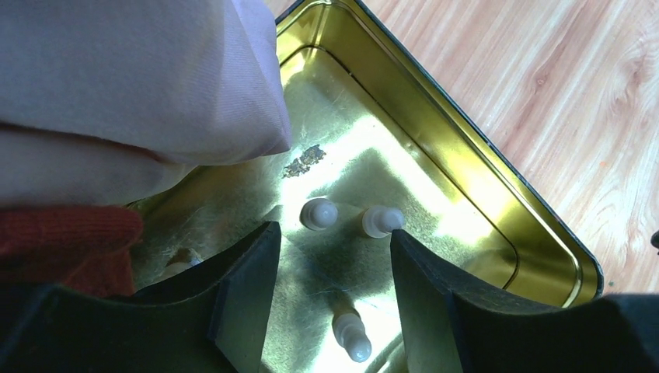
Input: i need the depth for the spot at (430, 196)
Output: 181 millimeters
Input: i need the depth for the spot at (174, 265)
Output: 153 millimeters
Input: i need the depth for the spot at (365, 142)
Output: 175 millimeters
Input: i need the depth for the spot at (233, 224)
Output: 161 millimeters
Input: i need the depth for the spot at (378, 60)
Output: 140 millimeters
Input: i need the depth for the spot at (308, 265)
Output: 167 millimeters
